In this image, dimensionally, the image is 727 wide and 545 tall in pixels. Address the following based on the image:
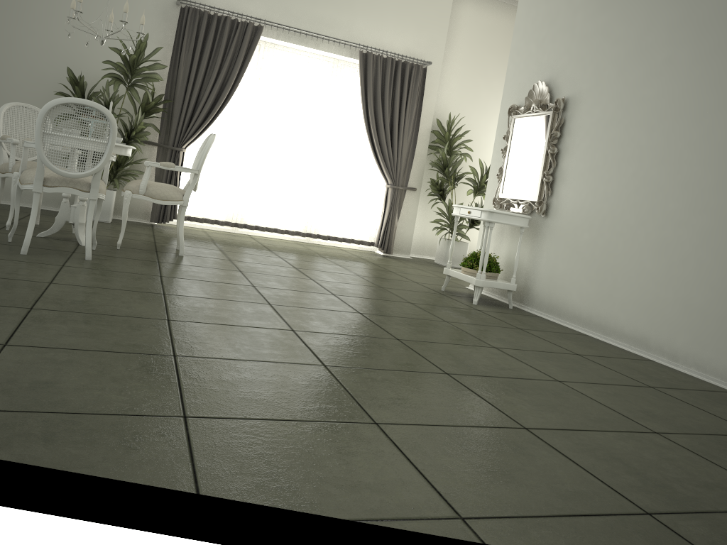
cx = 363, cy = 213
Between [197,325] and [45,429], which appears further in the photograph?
[197,325]

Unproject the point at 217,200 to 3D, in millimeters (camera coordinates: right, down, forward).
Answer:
(-1787, -157, 7676)

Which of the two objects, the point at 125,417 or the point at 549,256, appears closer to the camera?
the point at 125,417

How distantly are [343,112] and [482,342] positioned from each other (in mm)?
5009

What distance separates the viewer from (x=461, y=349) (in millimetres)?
3401

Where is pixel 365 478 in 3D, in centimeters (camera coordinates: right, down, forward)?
(1, 70, 164)

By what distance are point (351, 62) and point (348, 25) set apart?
18.4 inches

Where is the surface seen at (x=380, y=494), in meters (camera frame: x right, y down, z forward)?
(0.04, 0.70, 1.57)

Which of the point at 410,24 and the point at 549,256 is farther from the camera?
the point at 410,24

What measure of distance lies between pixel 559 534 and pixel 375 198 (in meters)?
6.94

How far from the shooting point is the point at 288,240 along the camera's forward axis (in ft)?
27.4

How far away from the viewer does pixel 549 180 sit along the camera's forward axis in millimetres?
5255

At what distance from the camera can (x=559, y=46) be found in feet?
18.0

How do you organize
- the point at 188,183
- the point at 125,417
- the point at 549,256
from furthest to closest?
the point at 188,183 → the point at 549,256 → the point at 125,417

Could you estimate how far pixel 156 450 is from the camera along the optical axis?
63.3 inches

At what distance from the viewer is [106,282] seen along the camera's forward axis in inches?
142

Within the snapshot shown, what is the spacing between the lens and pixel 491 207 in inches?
242

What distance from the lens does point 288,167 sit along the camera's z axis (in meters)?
8.01

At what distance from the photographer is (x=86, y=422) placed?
1704 millimetres

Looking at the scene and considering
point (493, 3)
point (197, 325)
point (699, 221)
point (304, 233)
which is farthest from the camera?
point (493, 3)

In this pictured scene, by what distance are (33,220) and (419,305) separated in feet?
8.95

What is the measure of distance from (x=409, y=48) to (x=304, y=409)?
23.1 ft

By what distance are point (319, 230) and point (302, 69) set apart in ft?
6.84
